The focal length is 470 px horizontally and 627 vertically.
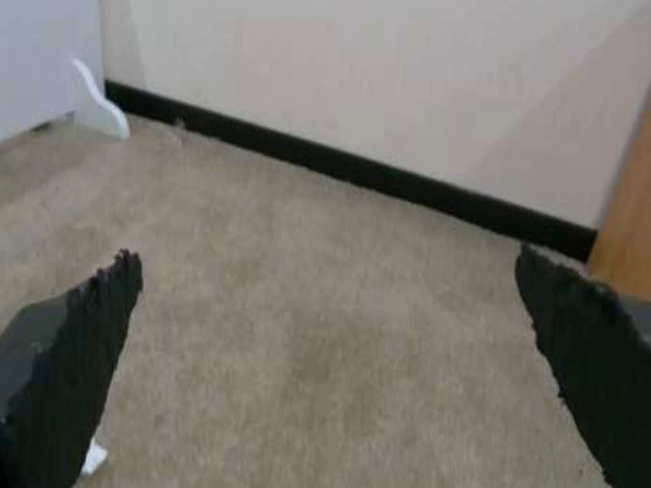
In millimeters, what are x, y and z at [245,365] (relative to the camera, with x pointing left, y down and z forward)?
(103, 117, 581)

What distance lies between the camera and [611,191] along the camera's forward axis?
0.93m

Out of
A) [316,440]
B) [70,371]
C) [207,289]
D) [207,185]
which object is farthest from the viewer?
[207,185]

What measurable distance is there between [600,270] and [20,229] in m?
1.01

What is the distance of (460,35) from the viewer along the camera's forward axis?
90.2cm

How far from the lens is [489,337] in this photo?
0.72 metres

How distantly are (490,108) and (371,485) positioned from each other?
65.1 cm

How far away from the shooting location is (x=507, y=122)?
3.059 feet

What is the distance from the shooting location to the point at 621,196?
0.88 meters

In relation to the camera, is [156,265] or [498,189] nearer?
[156,265]

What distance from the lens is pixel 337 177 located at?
3.465ft

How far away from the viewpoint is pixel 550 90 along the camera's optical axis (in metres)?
0.90

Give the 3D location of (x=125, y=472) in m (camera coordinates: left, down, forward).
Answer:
(0.199, 0.170, 0.440)

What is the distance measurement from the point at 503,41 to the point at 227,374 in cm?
68.0

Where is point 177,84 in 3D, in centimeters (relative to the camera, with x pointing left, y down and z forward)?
(35.4, -28.6, 109.7)

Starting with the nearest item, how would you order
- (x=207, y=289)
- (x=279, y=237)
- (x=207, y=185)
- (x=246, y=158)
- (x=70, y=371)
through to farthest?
1. (x=70, y=371)
2. (x=207, y=289)
3. (x=279, y=237)
4. (x=207, y=185)
5. (x=246, y=158)

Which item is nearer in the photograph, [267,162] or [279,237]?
[279,237]

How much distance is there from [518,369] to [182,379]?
46.8 centimetres

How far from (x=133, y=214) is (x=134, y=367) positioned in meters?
0.31

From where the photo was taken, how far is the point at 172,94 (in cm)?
111.0

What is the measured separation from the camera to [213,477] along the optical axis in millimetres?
456

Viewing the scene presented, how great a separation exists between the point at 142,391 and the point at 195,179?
1.564ft

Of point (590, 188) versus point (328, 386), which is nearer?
point (328, 386)
